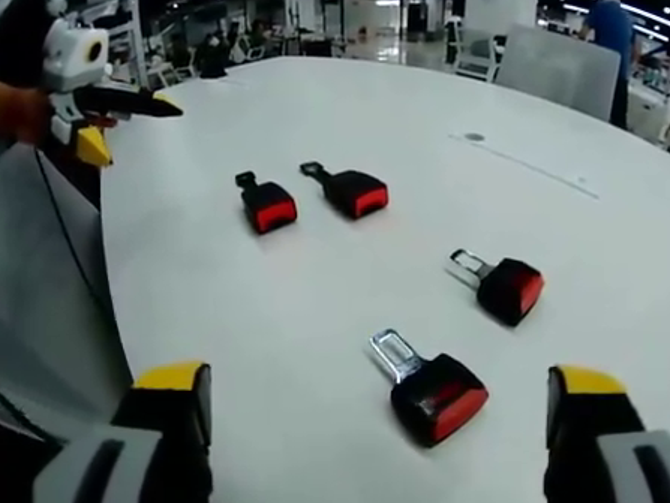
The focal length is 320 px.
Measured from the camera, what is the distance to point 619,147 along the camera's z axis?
513 mm

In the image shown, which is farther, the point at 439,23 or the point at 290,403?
the point at 439,23

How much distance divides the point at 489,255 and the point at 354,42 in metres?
6.560

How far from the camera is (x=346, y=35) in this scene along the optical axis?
5.318m

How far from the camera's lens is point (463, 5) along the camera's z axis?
422.0cm

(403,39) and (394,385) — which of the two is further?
(403,39)

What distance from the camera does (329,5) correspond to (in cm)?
506.6

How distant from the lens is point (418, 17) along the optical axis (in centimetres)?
491.0

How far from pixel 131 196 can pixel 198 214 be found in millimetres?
174

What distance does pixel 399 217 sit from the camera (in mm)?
340

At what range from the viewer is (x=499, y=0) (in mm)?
3585

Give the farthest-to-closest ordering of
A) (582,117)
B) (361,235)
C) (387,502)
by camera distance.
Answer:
(582,117) → (361,235) → (387,502)

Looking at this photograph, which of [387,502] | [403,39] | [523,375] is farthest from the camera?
[403,39]

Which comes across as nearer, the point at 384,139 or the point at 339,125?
the point at 384,139

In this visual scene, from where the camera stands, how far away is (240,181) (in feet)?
1.387

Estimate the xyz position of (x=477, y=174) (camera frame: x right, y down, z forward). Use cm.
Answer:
(20.1, -10.9, 40.8)

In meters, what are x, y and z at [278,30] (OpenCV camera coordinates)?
(-1.283, -4.456, 5.254)

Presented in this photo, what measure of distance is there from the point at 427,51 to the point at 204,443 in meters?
6.220

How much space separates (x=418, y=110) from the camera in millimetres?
645

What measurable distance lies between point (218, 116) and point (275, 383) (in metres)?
0.720

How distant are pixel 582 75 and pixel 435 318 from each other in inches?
42.93

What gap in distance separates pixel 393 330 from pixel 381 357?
2.3cm

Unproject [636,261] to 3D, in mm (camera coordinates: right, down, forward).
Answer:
(355, 20, 249)
